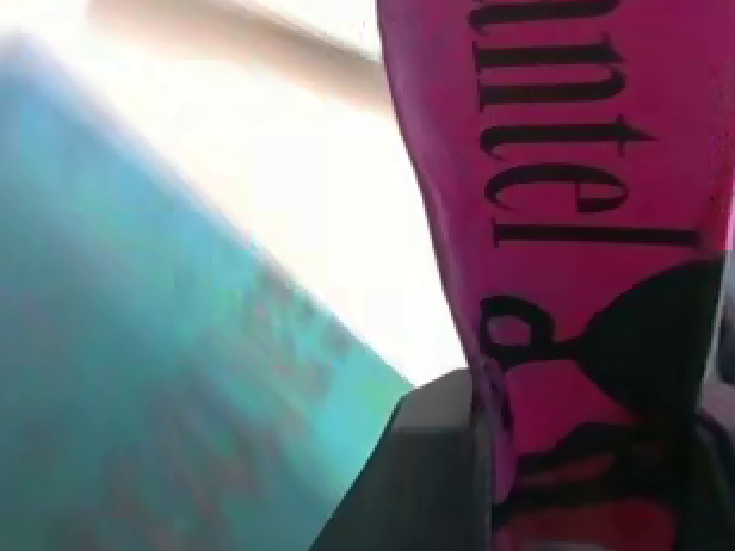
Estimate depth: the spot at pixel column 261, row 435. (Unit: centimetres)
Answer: 26.4 cm.
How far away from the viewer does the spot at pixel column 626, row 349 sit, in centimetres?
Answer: 7.2 cm.
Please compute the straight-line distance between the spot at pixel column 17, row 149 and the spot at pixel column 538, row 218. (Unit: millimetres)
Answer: 219 mm.
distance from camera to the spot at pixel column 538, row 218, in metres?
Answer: 0.070 m.
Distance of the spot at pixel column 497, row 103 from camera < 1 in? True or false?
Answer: False.
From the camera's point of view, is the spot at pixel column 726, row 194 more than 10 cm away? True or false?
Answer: False.
